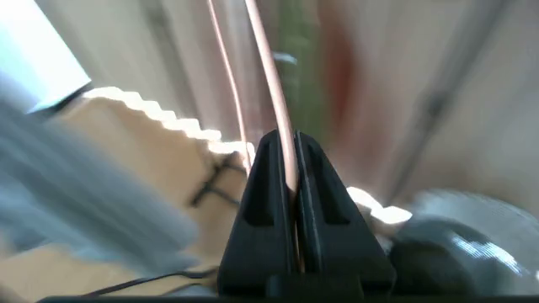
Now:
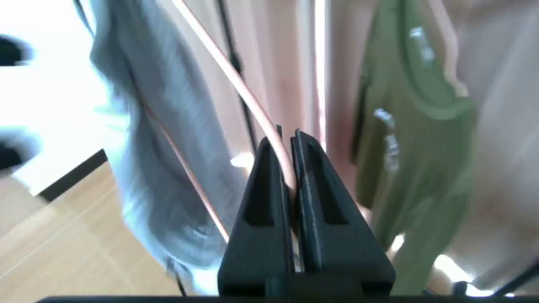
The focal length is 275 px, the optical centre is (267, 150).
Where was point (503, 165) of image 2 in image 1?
[381, 97]
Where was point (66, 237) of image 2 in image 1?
out of view
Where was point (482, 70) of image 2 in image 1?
[355, 13]
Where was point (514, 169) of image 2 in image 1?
[389, 99]
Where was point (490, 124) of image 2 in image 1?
[367, 61]
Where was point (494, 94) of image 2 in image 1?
[366, 34]
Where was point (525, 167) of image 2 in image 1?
[395, 97]
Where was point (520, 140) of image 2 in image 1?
[388, 73]
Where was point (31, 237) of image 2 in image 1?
out of view
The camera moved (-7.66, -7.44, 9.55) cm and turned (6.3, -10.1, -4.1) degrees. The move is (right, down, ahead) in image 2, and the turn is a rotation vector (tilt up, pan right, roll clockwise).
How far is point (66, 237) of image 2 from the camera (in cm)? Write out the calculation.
In image 1: out of view, so can't triangulate
Estimated depth ~ 140.7 cm
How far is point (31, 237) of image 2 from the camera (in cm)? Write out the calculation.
In image 1: out of view, so can't triangulate
Estimated depth ~ 144.7 cm
